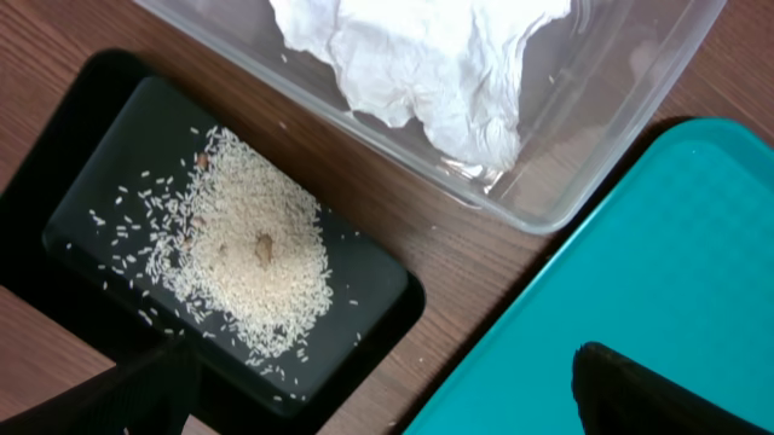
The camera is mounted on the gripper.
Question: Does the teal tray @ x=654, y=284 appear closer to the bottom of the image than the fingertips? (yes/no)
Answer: No.

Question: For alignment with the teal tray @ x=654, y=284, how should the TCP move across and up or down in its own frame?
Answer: Shift 21.0 cm right and 10.9 cm down.

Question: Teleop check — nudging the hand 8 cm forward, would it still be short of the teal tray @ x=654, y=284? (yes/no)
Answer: yes

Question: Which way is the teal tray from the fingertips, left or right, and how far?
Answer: Roughly 21.0 cm right.

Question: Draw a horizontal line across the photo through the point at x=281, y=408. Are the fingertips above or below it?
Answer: In the photo, the fingertips are above the point at x=281, y=408.

